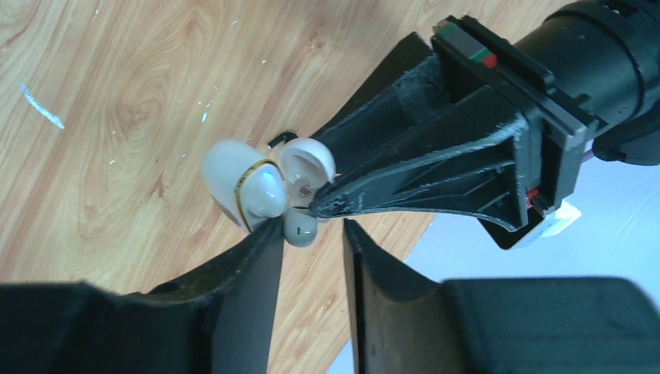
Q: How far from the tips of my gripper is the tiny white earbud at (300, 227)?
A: 0.5 in
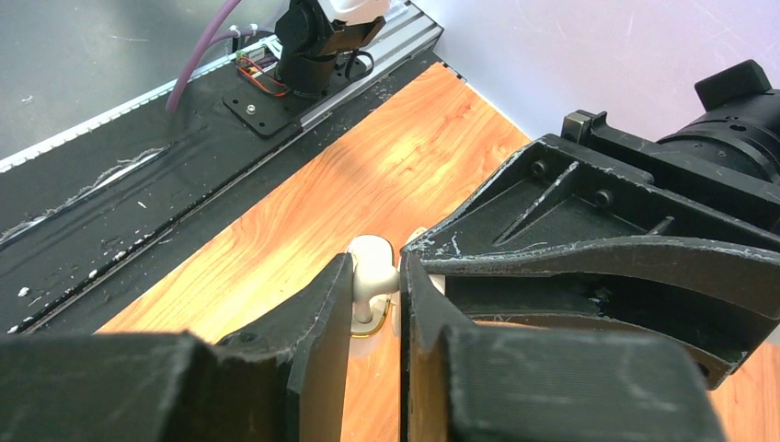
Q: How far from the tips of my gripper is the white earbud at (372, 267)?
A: 0.2 in
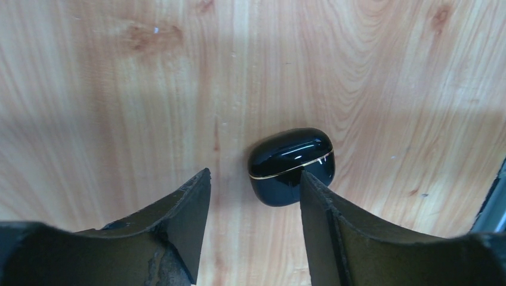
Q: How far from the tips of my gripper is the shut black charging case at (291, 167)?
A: 0.8 in
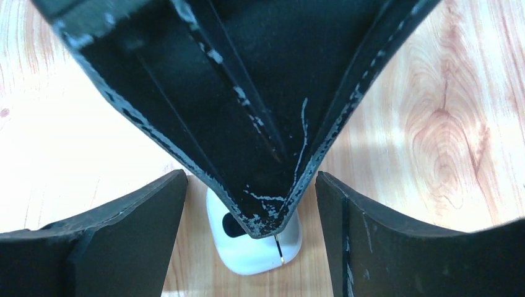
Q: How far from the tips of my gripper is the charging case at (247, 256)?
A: 1.6 in
